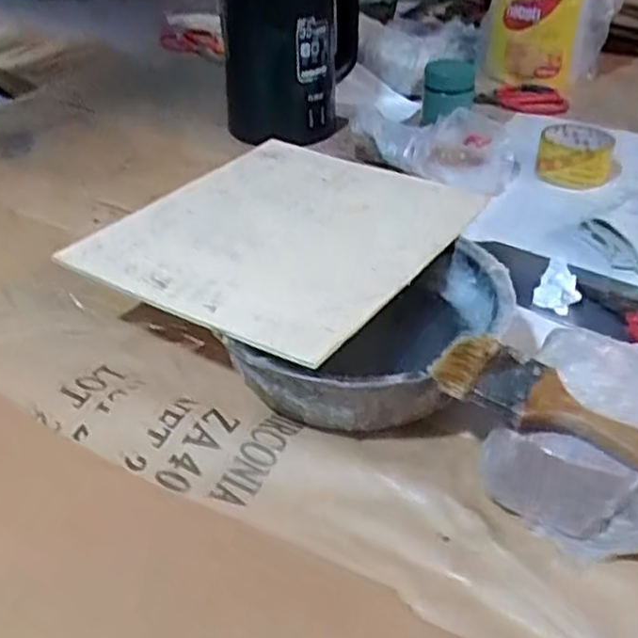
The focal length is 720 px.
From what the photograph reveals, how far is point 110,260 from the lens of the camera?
1.811 feet

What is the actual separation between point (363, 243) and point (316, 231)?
1.61 inches

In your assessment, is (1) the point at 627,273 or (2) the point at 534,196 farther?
(2) the point at 534,196

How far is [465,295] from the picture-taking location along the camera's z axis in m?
0.57

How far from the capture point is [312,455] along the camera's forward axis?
0.48m

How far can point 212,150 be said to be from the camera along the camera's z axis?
3.097 feet

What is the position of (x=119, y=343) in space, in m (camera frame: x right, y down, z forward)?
(-0.163, 0.020, 0.589)

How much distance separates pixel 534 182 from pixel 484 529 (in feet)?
1.81

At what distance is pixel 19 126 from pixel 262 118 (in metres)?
0.34

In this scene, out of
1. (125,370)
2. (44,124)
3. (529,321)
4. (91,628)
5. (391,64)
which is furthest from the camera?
(391,64)

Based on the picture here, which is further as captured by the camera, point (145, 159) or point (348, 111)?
point (348, 111)

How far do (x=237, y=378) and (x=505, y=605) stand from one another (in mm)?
244

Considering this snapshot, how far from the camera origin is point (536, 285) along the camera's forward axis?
648 mm

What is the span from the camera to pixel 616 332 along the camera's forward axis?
0.62 metres

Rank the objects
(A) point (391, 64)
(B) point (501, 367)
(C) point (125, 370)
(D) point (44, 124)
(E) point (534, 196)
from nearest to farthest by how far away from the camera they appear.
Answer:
1. (B) point (501, 367)
2. (C) point (125, 370)
3. (E) point (534, 196)
4. (D) point (44, 124)
5. (A) point (391, 64)

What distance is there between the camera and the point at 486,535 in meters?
0.43

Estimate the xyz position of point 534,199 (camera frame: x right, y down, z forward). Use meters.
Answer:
(0.249, -0.138, 0.831)

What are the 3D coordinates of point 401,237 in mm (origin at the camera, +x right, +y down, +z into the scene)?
(67, -66, 583)

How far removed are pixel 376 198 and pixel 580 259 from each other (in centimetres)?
22.9

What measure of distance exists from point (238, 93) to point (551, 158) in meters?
0.44

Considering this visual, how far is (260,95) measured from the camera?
3.251 ft

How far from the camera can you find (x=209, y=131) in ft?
3.23

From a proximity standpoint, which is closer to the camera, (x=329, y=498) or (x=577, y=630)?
(x=577, y=630)
